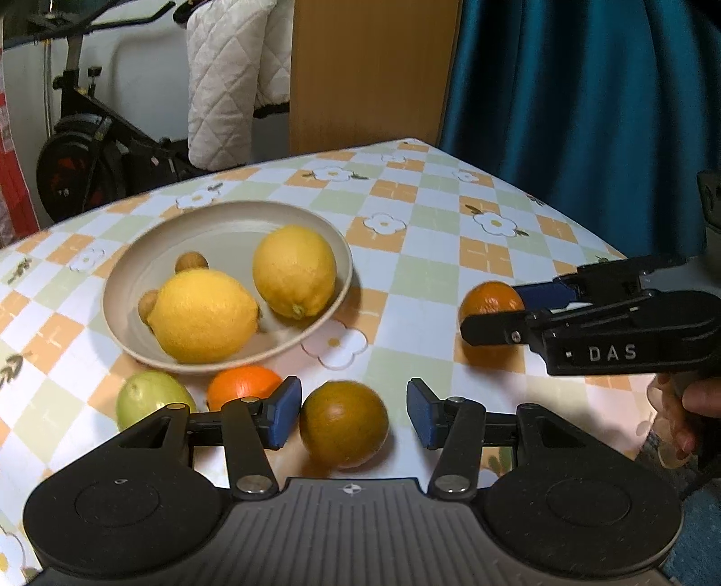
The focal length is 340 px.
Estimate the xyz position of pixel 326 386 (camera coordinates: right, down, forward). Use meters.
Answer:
(-0.011, 0.035, 0.143)

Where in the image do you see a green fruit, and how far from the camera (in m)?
(150, 397), 0.135 m

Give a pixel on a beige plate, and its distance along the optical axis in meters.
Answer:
(225, 211), 0.302 meters

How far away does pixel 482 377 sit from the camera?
211mm

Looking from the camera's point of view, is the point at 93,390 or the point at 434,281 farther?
the point at 434,281

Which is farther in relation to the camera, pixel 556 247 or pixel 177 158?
pixel 177 158

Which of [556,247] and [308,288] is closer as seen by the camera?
[308,288]

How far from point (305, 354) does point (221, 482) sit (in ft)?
0.324

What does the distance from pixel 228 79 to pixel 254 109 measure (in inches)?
5.48

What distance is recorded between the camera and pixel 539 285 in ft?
0.648

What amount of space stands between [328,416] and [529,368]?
162 millimetres

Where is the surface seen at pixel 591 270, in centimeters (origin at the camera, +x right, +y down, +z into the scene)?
(15.2, -2.2, 17.4)

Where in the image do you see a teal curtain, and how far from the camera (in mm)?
[586, 112], 398 mm

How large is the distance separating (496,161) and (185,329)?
0.633 metres

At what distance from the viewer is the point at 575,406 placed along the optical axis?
19.3cm

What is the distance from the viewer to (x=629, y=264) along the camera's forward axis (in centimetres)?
16.0

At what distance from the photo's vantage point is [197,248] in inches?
10.99

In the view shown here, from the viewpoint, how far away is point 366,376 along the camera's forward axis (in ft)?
0.681

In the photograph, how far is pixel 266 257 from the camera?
204mm

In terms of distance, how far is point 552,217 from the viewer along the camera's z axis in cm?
40.3

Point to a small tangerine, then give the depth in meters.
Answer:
[243, 383], 0.159 meters
